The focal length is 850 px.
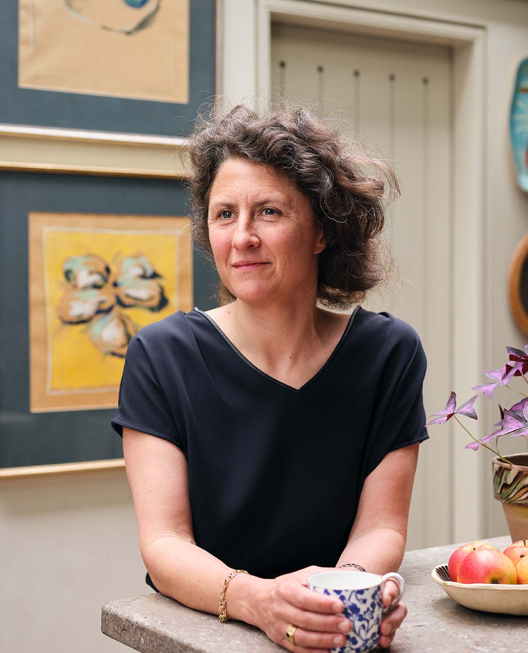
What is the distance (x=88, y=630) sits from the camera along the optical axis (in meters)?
2.45

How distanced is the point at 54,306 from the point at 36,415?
31cm

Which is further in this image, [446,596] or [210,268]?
[210,268]

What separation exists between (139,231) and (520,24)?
1709 mm

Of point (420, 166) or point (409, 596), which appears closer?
point (409, 596)

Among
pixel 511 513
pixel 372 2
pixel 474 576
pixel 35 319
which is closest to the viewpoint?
pixel 474 576

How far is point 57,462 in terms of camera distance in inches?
94.5

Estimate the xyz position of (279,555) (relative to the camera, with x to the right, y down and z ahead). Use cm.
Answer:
(3, 39, 144)

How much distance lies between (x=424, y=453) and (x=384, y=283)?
1.59 meters

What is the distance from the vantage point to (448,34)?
3.05 m

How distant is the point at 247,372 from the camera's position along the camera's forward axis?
4.86 ft

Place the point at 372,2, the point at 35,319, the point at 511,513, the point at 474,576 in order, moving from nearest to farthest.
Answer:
the point at 474,576
the point at 511,513
the point at 35,319
the point at 372,2

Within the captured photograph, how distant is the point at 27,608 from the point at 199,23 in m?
1.77

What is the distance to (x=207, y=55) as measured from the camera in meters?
2.59

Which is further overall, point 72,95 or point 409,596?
point 72,95

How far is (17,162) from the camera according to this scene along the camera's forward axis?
2336 millimetres

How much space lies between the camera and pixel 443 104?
10.6ft

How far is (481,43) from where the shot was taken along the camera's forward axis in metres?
3.11

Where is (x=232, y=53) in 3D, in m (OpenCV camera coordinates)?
(-0.10, -0.84, 2.65)

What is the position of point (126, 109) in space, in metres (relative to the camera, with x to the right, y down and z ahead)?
(-0.40, -0.63, 2.48)

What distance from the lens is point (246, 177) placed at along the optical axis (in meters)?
1.46

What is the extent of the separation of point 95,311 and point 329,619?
163 cm

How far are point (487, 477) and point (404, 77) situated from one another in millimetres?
1496
